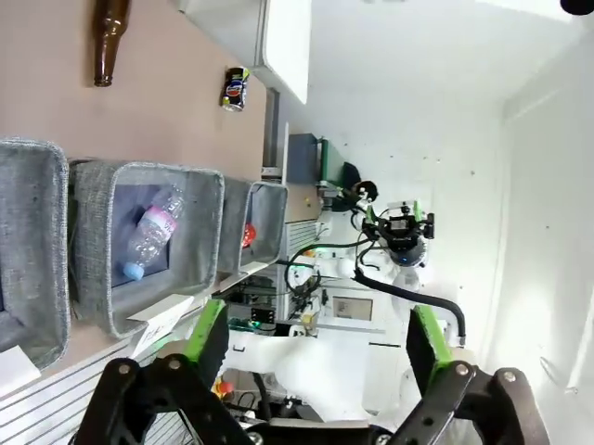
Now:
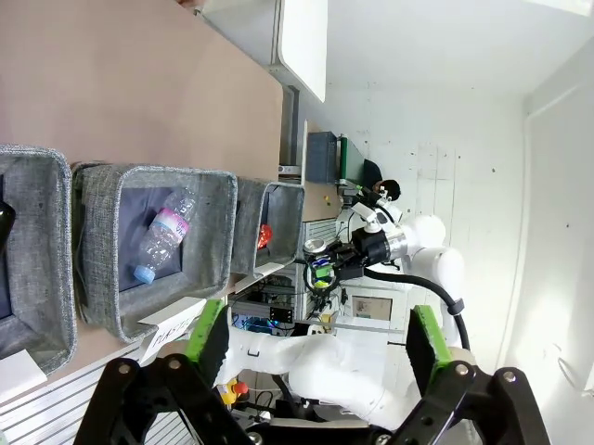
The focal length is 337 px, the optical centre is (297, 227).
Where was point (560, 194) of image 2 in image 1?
[539, 195]
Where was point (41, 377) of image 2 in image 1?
[35, 374]
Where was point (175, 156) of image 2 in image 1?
[164, 154]
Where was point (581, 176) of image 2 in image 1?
[560, 178]
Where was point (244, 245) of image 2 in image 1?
[230, 243]
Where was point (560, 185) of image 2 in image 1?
[539, 187]
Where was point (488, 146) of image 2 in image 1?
[468, 149]
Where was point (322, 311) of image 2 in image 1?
[303, 312]
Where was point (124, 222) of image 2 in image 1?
[115, 218]
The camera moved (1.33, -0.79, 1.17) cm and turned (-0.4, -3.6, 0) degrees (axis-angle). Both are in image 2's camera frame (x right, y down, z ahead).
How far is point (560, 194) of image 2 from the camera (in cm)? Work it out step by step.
Match in image 1: (539, 195)
Lens distortion: too large to triangulate
Estimated depth ≈ 217.5 cm
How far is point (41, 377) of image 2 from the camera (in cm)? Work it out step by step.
Match in image 1: (35, 374)
Lens distortion: too large to triangulate
Estimated depth ≈ 24.8 cm
